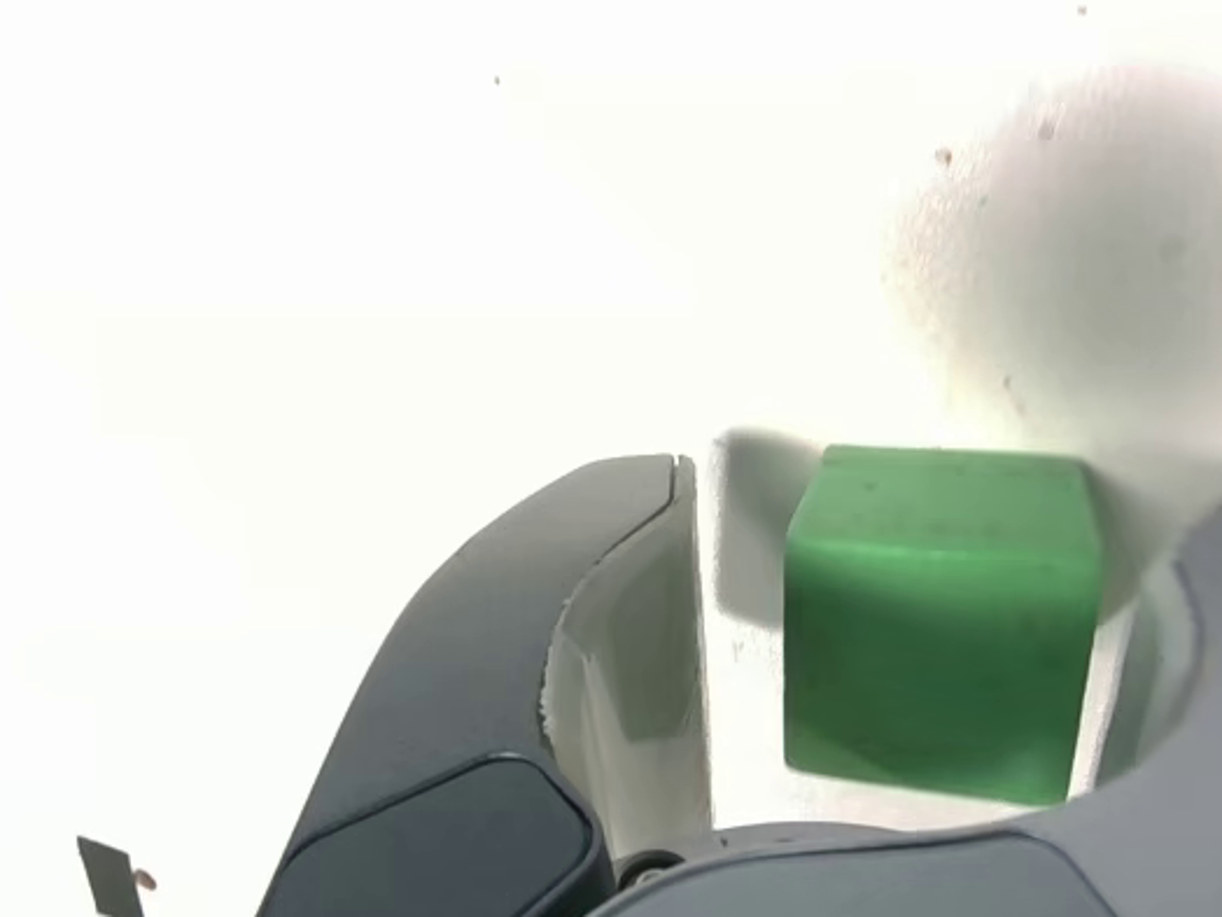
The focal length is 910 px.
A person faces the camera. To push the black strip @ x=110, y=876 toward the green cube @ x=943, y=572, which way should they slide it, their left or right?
Left
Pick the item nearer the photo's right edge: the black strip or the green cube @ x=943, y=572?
The green cube
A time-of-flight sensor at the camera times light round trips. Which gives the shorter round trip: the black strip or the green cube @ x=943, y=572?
The green cube
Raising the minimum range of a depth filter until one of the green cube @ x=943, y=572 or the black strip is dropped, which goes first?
The green cube
